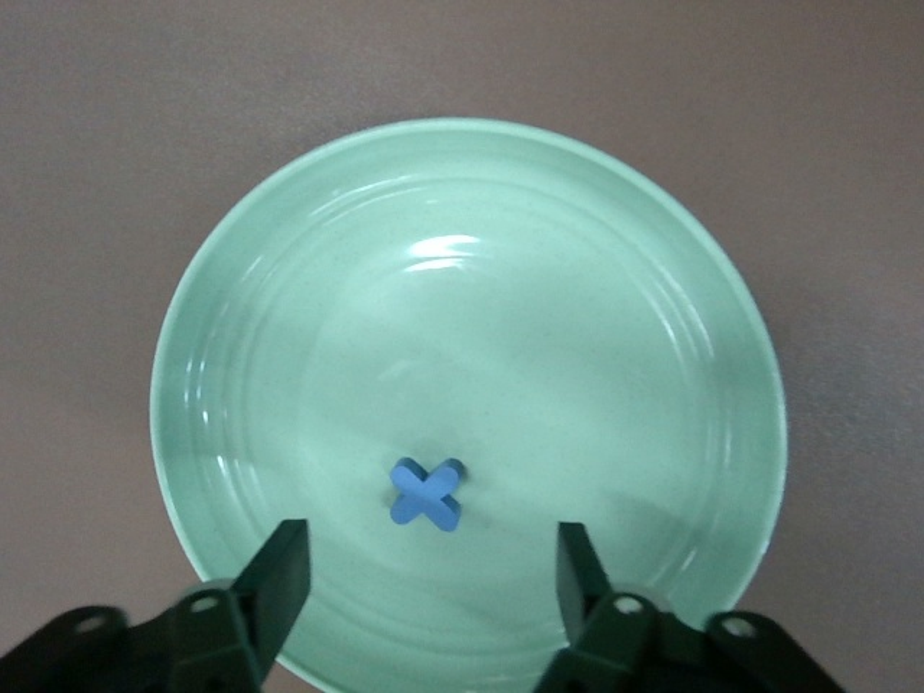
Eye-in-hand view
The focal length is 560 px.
The gripper is lined up with the green plate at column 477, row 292 once it moves 0.5 inches right and 3.2 inches up.
The range from the camera to the green plate is 7.3 inches.
